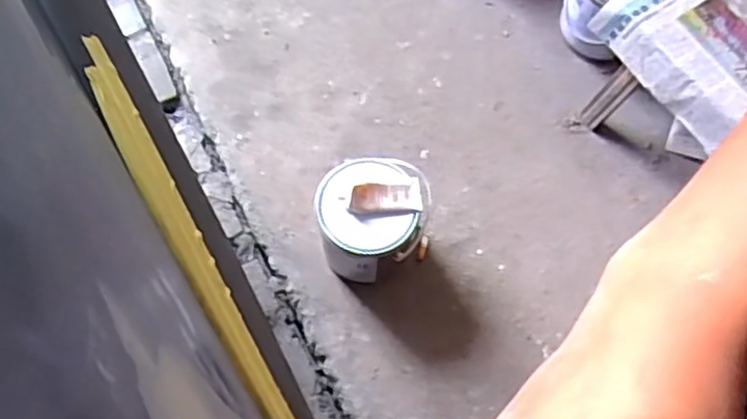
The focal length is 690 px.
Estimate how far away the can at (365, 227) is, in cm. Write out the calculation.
Opposite edges: (371, 156), (371, 283)
Actual size ≈ 20.0 cm
Size in pixels = 283 − 156 = 127 px
Depth = focal length × actual size ÷ size in pixels = 690 × 20.0 ÷ 127 = 108.7 cm
